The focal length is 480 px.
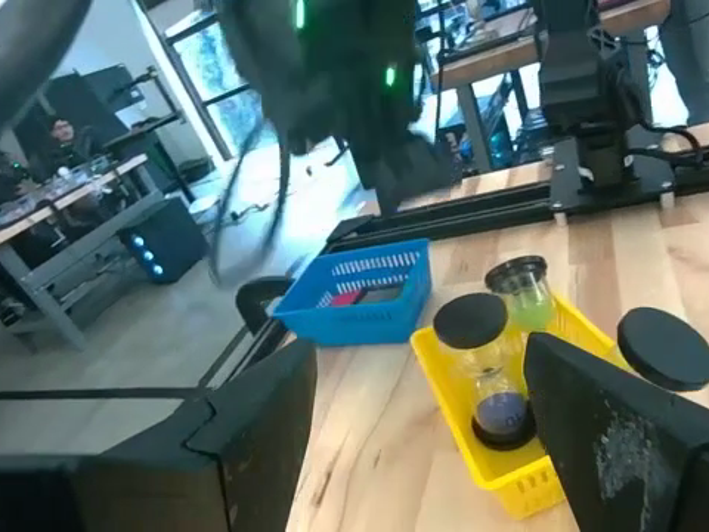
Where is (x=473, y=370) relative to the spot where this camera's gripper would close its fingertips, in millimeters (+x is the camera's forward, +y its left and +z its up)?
(198, -61, -48)

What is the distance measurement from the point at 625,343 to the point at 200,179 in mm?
5035

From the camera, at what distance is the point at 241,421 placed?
2.62 inches

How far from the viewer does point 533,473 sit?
0.810 feet

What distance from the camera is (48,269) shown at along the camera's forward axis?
302.5cm

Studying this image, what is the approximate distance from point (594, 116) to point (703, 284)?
0.638 ft

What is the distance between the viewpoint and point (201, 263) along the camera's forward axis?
3.674 metres

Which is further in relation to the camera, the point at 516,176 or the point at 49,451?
the point at 49,451

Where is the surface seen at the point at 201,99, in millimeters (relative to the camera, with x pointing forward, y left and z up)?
(4806, 1496, 1637)

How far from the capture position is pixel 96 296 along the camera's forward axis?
12.412 ft

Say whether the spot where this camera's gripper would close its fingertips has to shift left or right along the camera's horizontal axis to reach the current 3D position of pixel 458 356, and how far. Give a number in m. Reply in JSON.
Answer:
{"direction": "right", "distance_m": 0.049}

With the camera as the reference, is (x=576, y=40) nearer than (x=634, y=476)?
No

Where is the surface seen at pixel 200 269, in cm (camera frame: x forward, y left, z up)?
(359.2, 112.9, -2.8)

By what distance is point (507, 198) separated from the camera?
1.998 ft

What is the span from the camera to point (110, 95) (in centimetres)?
391.3

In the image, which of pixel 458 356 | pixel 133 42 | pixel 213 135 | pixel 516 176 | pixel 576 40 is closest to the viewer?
pixel 458 356

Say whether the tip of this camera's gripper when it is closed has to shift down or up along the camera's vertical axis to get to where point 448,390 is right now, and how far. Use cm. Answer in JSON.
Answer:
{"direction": "down", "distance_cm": 6.8}

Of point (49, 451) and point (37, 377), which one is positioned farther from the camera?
point (37, 377)

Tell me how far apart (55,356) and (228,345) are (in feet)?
5.056

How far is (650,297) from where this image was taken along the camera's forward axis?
0.379m

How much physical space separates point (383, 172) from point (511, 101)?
2678 mm

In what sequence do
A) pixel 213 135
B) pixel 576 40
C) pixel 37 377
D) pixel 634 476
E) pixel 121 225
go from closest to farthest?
pixel 634 476
pixel 576 40
pixel 37 377
pixel 121 225
pixel 213 135

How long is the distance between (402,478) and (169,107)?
4.662 meters

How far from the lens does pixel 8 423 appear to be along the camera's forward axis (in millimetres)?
2645

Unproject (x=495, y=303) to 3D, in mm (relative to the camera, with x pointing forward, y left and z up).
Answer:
(289, -87, -23)

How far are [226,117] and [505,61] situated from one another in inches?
151.79

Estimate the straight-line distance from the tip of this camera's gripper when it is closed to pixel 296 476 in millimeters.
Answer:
38
